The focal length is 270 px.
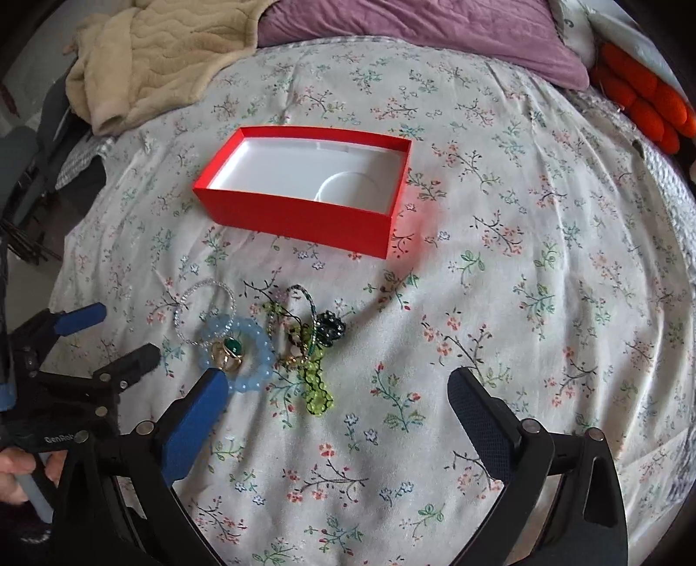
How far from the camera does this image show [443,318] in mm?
190

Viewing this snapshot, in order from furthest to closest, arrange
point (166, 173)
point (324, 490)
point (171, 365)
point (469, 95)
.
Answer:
point (166, 173) → point (469, 95) → point (171, 365) → point (324, 490)

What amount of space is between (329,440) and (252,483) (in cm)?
7.1

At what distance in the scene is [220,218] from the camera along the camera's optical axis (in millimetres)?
242

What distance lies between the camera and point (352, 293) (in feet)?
0.687

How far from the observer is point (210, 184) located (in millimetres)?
220

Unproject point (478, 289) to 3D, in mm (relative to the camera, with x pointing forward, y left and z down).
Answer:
(195, -111, -4)

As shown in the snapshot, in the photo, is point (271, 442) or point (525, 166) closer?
point (271, 442)

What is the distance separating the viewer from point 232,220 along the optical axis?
239 mm

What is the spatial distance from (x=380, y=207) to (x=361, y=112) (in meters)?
0.195

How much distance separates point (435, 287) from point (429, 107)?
26.1cm

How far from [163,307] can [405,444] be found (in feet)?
0.803

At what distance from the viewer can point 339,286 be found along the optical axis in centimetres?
21.2

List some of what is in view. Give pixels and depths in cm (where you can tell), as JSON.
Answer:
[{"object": "green stone", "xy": [229, 353], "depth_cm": 20.2}, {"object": "open red box", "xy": [304, 213], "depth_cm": 19.8}, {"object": "blue bead bracelet", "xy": [260, 353]}, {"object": "silver bangle", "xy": [182, 304]}, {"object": "purple pillow", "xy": [426, 31]}, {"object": "beige blanket", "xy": [160, 52]}]

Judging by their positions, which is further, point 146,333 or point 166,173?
point 166,173

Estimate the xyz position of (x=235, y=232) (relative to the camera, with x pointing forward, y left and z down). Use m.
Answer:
(0.249, 0.105, -0.062)

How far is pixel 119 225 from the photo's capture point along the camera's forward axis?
29.8 centimetres

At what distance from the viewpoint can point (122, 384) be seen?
119mm
